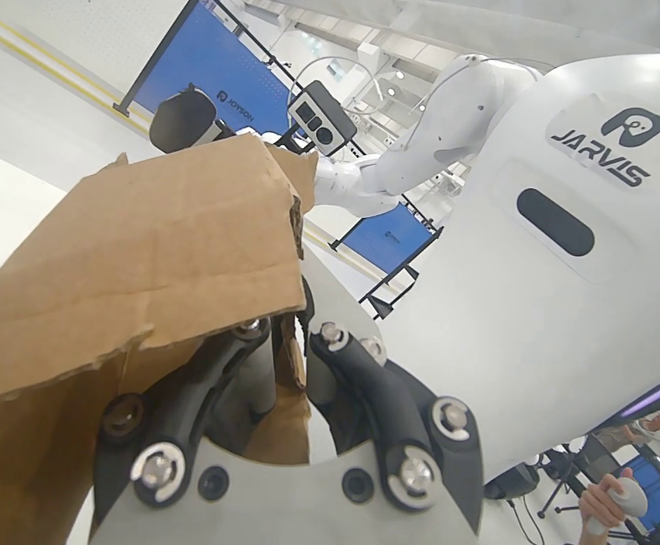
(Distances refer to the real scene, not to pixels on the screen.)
how far between the point at (372, 10) and the point at (391, 11)
Roughly is fine. Reply in plain English. As the crow flies, the point at (372, 10) to the point at (391, 11) is 0.3 m.
How much larger is the depth of the point at (391, 11) than that of the point at (545, 490)? Roughly is fine. Reply in plain English. How much farther the point at (391, 11) is than the point at (545, 490) from the camera: 2.2 m.
How far away does the point at (334, 29) sit from the point where this was shot? Roughly is fine. Reply in plain English. Seen from the camera, the point at (334, 29) lies at a depth of 5.6 m.
How far back from the lens is the point at (477, 41)? Roughly is fine. Reply in plain English. The camera is separated from the point at (477, 41) by 4.8 m.
Say whether the point at (372, 10) is located less than 3 m from the camera that shot this. no
which one closer to camera, the point at (126, 437) or the point at (58, 89)? Reply in plain English. Measured from the camera, the closer of the point at (126, 437) and the point at (58, 89) is the point at (126, 437).
dist the point at (545, 490) to the point at (58, 89)? Roughly is fine. Reply in plain English. The Euclidean distance from the point at (545, 490) to the point at (58, 89) measures 5.2 m.
